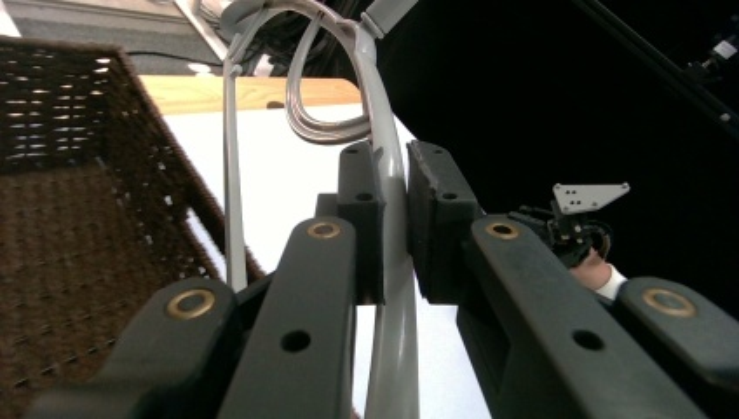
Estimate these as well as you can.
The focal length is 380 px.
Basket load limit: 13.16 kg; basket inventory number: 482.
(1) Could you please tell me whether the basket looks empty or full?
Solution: The part of the basket that can be seen looks empty.
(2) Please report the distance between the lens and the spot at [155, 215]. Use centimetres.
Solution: 31.2
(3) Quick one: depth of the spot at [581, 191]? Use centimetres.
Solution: 47.3
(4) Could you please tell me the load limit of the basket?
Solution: The load limit of the basket is 13.16 kg.
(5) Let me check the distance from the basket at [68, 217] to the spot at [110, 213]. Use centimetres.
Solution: 2.9
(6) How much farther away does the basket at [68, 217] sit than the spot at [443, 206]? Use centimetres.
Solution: 22.8
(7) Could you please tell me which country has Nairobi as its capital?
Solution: Nairobi is the capital of Kenya.
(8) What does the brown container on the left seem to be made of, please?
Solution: It seems to be made of woven wicker or a similar woven material.
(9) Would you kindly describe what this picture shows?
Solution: A dark gripper is closed around a pale, curved tube-like object above a white surface, with a brown woven basket on the left and a dark backdrop on the right.
